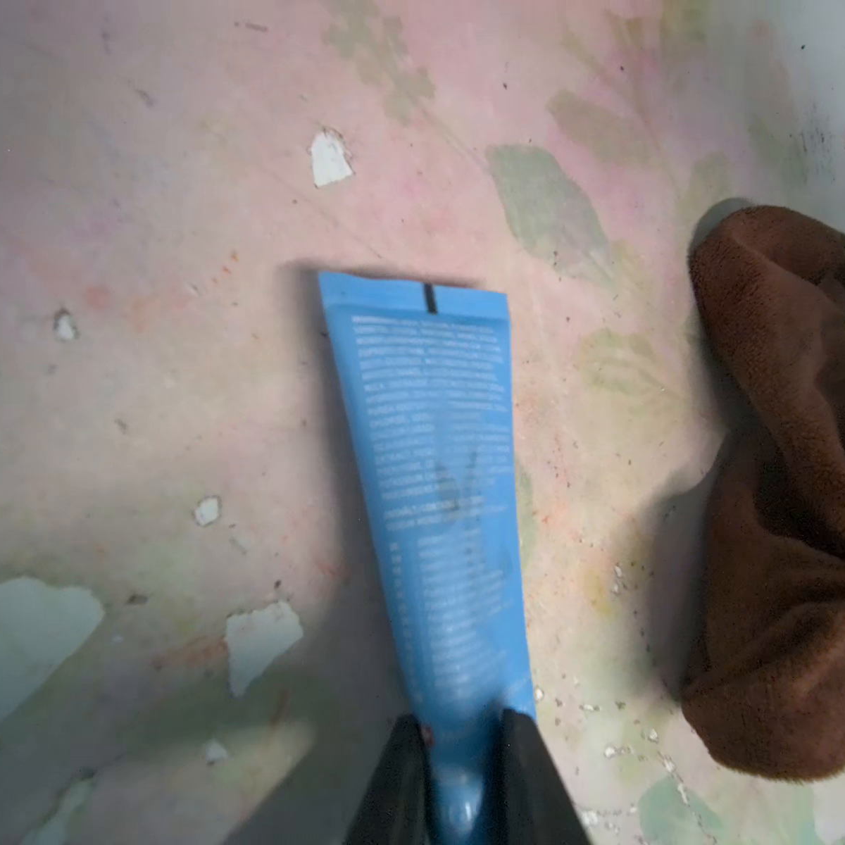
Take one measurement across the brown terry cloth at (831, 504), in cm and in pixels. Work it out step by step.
True size ≈ 17.3 cm
Endpoints: (827, 776), (836, 231)
Size in the image = √((836 - 827)² + (776 - 231)²) = 545 px
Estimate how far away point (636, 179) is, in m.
0.15
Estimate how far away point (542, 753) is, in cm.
8.1
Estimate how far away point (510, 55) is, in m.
0.13
